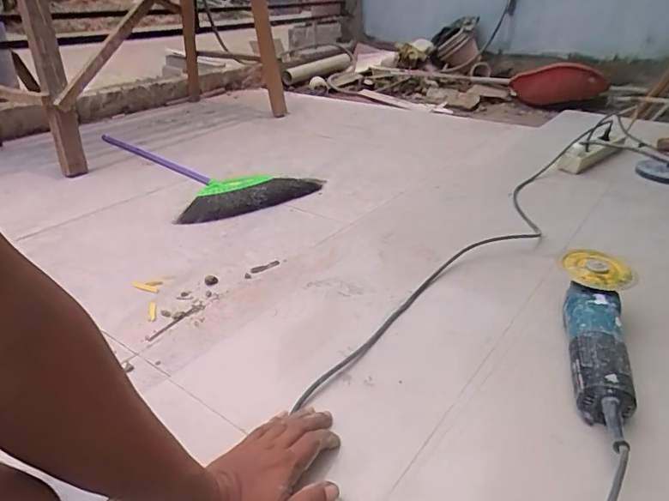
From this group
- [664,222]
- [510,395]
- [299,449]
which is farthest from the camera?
[664,222]

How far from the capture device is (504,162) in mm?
1335

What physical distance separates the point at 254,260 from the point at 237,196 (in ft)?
0.917

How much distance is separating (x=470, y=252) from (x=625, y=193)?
1.721 ft

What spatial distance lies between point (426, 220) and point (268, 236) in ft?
1.175

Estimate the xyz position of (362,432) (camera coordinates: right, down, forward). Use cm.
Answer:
(3.1, 20.0, 53.4)

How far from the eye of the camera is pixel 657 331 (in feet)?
2.213

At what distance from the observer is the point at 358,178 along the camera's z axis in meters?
1.412

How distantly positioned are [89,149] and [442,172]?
1.146 m

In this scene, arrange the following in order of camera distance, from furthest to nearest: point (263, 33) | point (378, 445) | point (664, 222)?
point (263, 33), point (664, 222), point (378, 445)

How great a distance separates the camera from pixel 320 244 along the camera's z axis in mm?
1070

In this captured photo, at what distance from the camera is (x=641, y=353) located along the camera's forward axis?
619 millimetres

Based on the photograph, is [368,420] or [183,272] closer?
[368,420]

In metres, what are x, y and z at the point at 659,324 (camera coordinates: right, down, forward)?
(0.462, 0.106, 0.691)

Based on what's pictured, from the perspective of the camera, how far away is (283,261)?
1.017 m

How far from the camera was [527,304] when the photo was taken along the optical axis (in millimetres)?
734

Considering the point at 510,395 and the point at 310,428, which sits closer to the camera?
the point at 310,428

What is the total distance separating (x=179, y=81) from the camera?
2.159 metres

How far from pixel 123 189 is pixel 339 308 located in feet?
3.032

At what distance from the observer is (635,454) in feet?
1.611

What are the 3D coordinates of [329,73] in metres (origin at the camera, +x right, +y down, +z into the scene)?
(-0.026, -0.962, 2.637)

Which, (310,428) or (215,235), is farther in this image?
(215,235)

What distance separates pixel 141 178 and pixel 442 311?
108.8cm
